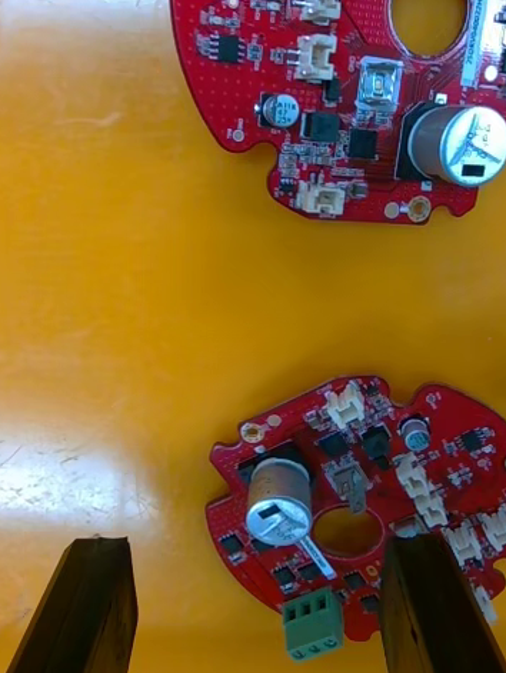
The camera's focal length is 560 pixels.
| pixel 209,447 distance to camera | 156 millimeters |
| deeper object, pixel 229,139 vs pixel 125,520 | pixel 125,520 |
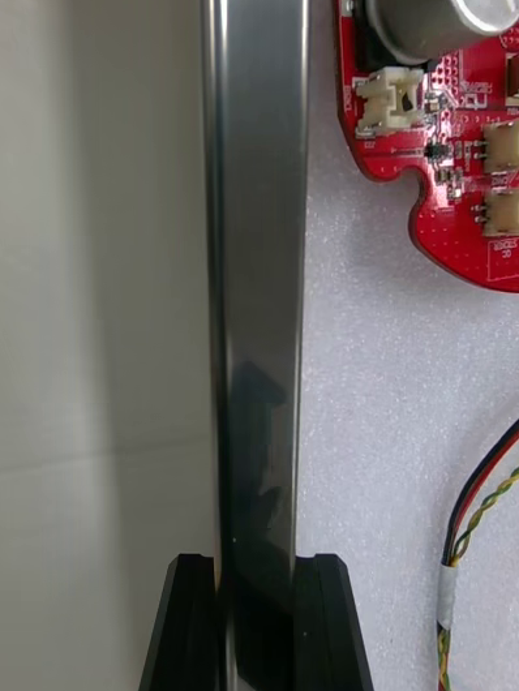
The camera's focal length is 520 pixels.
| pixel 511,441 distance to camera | 170 millimeters |
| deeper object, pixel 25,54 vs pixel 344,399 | pixel 344,399 |
